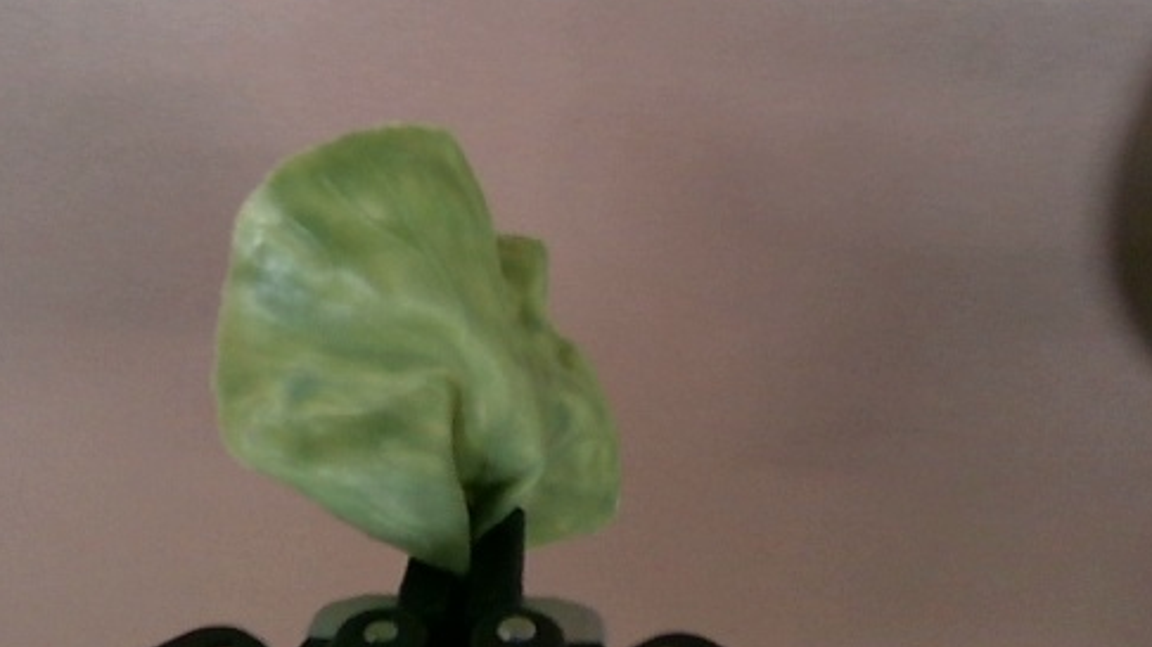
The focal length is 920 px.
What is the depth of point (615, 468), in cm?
16.2
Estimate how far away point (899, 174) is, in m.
0.34
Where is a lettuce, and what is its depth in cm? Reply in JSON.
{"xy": [408, 349], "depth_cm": 14.8}
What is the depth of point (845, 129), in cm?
33.2
